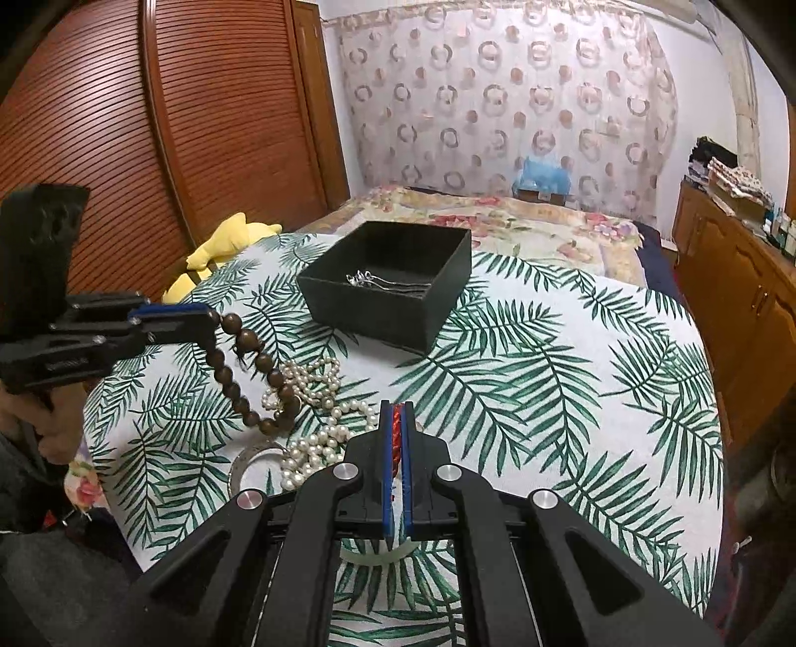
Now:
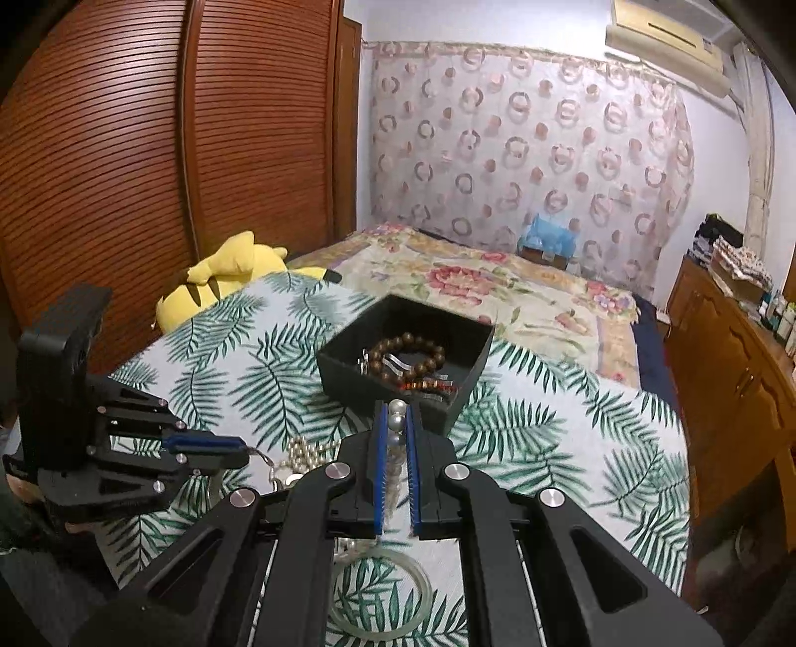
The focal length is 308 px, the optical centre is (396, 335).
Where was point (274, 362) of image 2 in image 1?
[267, 306]
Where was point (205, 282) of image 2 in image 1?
[204, 266]
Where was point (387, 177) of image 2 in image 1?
[372, 145]
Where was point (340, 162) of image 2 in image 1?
[321, 136]
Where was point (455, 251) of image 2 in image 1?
[448, 201]
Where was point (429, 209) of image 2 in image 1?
[419, 168]
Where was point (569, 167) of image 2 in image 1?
[551, 107]
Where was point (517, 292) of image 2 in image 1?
[515, 231]
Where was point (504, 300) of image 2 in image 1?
[503, 239]
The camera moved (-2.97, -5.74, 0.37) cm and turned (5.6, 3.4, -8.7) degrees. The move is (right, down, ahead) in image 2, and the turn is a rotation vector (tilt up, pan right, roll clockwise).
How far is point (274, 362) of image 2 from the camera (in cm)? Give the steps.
Same point in image 1: (267, 306)
Lens distortion: too large to triangulate
Depth by eye ≈ 33.6 cm
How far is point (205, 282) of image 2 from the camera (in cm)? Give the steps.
Same point in image 1: (204, 266)
Lens distortion: too large to triangulate
Depth by eye ≈ 66.4 cm
